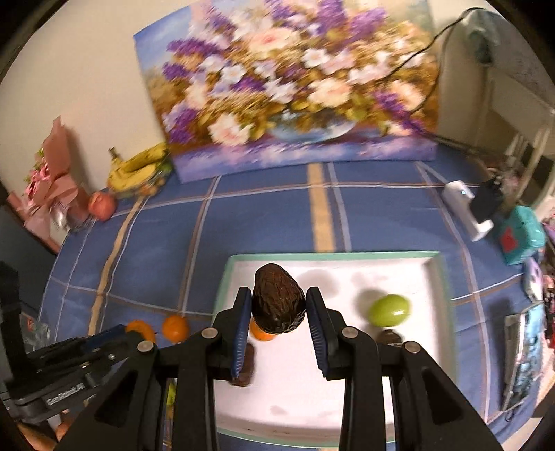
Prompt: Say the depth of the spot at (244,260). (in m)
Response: Maybe 0.280 meters.

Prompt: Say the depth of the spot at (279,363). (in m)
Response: Maybe 0.214 meters.

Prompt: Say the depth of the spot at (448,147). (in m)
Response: Maybe 0.382 meters.

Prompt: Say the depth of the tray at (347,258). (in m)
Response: Maybe 0.256 meters.

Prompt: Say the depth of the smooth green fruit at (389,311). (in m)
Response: Maybe 0.195 meters.

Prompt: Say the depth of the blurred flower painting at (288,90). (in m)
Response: Maybe 0.305 meters.

